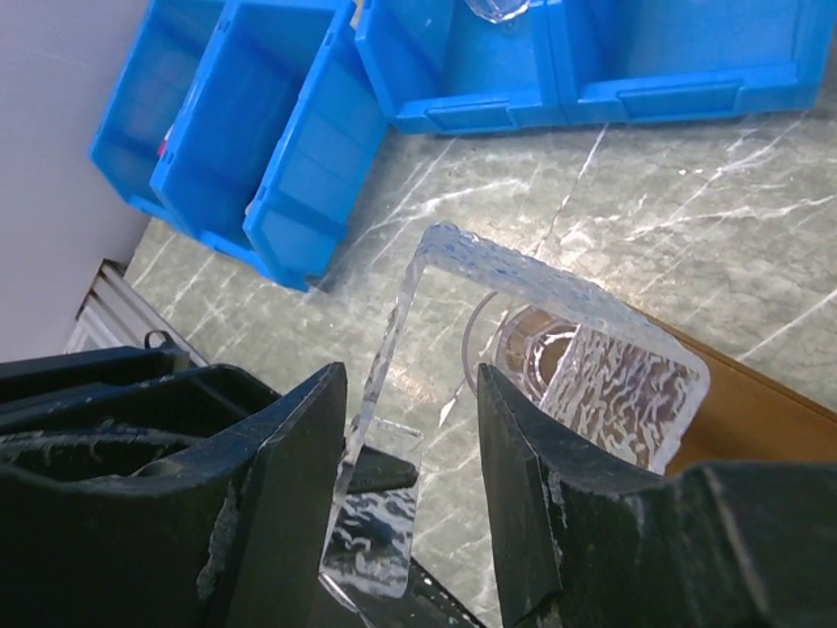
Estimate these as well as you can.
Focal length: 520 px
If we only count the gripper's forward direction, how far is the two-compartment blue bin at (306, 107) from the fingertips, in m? 0.308 m
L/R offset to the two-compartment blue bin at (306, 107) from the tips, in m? 0.095 m to the left
